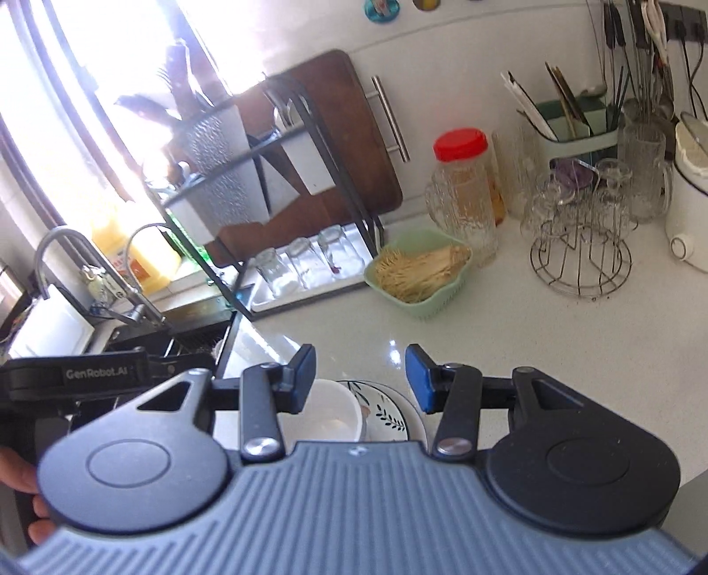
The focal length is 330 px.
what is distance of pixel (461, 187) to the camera ~46.4 cm
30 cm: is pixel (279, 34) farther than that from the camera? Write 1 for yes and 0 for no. 1
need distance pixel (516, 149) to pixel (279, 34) ~43.4 cm
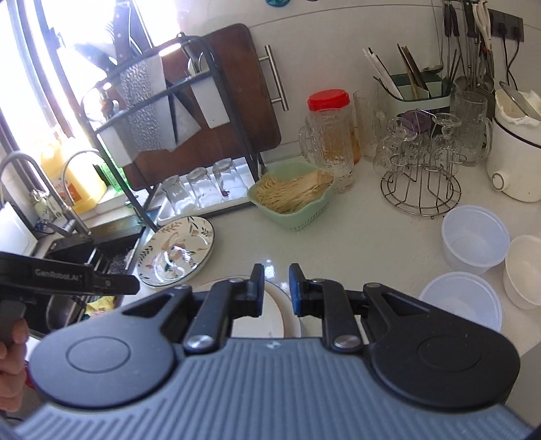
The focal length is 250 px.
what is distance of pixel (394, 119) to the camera ~39.8 cm
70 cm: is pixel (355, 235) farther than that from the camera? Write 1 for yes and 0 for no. 0
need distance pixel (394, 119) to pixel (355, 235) ~22.2 cm
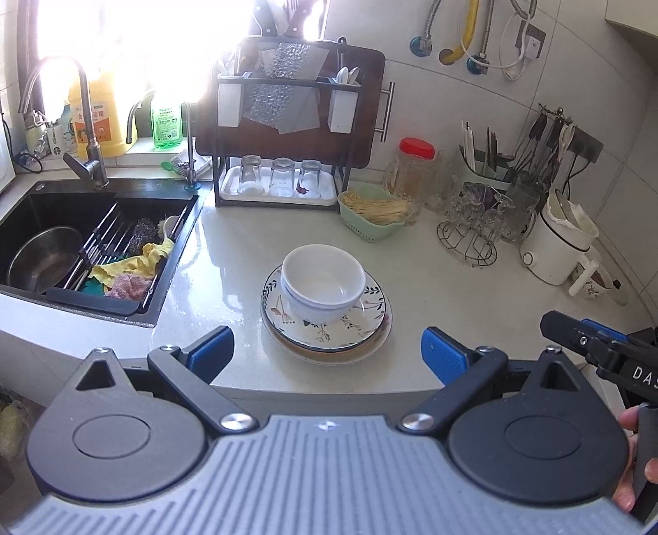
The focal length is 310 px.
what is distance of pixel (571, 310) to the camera ~59.3 cm
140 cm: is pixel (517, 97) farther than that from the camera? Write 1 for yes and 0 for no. 0
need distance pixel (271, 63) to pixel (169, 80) ~44.4 cm
